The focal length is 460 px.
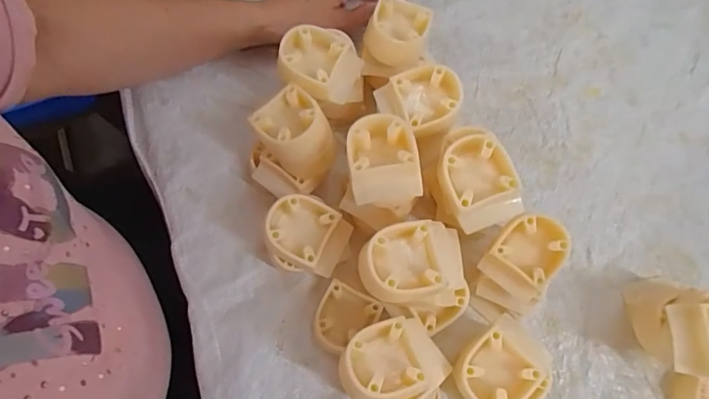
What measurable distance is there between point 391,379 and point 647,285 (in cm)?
23.9

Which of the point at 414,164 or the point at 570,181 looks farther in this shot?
the point at 570,181

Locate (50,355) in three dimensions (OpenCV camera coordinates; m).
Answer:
(-0.159, 0.081, 0.240)

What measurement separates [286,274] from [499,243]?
16.9cm

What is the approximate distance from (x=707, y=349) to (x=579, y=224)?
126 mm

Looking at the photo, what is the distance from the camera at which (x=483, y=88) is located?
1.419 feet

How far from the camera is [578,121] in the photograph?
426 millimetres

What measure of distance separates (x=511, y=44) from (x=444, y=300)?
27.0cm

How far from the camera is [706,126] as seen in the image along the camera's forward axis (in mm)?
429

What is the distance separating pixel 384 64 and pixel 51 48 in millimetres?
254

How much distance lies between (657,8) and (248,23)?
40.7cm

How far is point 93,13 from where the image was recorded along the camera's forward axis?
0.350m

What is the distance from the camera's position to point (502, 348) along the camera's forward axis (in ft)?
1.035

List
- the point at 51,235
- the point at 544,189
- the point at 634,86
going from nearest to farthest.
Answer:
1. the point at 51,235
2. the point at 544,189
3. the point at 634,86

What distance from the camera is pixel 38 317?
0.249 m

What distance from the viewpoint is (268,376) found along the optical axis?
351 millimetres

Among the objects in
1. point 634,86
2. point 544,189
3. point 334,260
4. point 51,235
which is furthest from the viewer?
point 634,86

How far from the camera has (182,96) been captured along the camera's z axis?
0.419 meters

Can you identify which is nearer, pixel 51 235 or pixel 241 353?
pixel 51 235

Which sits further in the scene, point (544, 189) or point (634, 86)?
point (634, 86)

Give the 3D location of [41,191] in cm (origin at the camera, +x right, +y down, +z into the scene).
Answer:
(-19.1, -0.5, 27.9)

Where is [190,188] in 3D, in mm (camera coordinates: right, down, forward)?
(-141, -9, 392)

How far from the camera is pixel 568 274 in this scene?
380 millimetres
